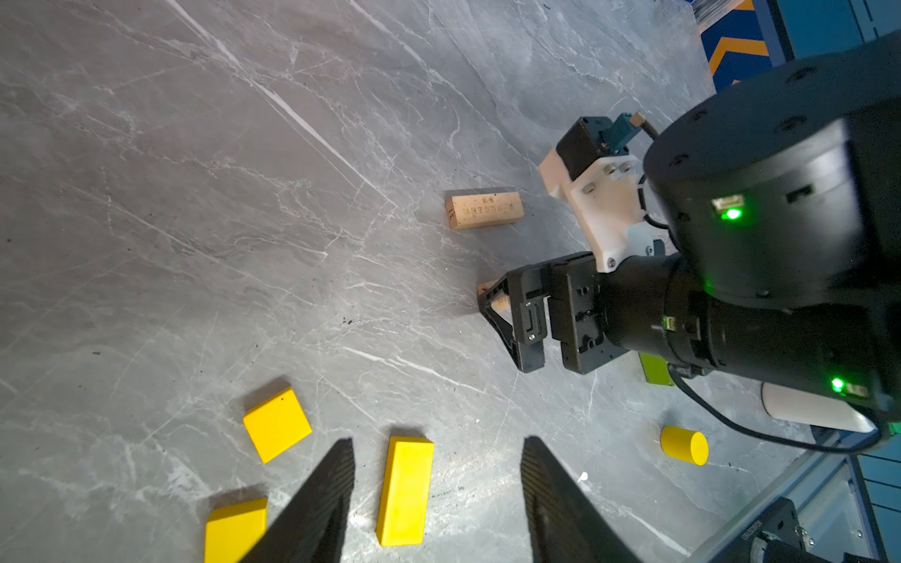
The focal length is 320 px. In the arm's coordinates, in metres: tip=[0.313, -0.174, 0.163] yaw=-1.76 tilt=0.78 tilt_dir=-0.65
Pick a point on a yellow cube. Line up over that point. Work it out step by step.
Yellow cube: at (277, 423)
Spot straight below the gripper: (352, 395)
Error right in the image ≈ -0.047 m
Error up in the image ≈ -0.011 m
Image right, in the arm's axes = (cos(yaw), sin(yaw)) = (cos(-1.76), sin(-1.76)) = (-0.188, -0.982)
Image up, in the arm's axes = (-sin(yaw), cos(yaw)) = (0.982, -0.188)
Move = error right · image right + error up · image up = -0.047 · (-0.188, -0.982) + (-0.011) · (0.982, -0.188) = (-0.002, 0.048) m
New position = tip + move = (0.313, -0.174) + (-0.002, 0.048) = (0.311, -0.126) m
Distance to move = √((-0.002)² + 0.048²) = 0.048 m
Lined up to begin with (within 0.02 m)? 0.048 ≥ 0.02, so no
